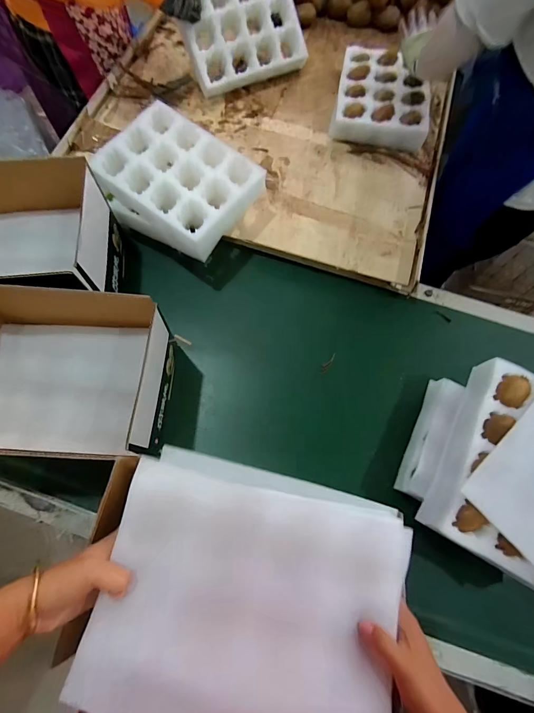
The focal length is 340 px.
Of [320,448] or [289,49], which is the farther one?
[289,49]

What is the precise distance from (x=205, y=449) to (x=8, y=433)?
1.046 ft

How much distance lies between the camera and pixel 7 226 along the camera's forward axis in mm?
622

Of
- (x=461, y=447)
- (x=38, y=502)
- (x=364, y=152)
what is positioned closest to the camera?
(x=461, y=447)

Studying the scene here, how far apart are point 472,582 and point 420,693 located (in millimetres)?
376

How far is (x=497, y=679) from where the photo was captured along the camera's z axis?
1.732ft

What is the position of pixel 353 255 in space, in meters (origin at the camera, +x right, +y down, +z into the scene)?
(0.184, -0.215, 0.722)

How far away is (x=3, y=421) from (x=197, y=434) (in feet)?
1.024

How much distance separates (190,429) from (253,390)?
14.4 cm

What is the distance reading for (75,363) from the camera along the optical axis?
22.63 inches

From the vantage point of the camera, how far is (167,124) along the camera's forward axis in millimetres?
693

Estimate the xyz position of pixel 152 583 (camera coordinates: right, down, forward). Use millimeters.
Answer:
(-111, 221, 331)

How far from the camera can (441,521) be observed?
0.497 m

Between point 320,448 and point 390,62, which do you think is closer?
point 320,448

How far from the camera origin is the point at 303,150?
80.4cm

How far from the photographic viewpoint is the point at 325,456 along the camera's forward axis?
2.127ft

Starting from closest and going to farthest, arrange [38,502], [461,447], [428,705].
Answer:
[428,705], [461,447], [38,502]

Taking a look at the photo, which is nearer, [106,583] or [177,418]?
[106,583]

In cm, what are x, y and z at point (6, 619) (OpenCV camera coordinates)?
(-21.5, 21.7, 28.0)

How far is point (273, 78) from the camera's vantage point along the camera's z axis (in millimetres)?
880

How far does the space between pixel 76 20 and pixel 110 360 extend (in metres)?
0.767

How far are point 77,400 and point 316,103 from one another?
87.7 centimetres

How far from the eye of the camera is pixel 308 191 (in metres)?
0.770
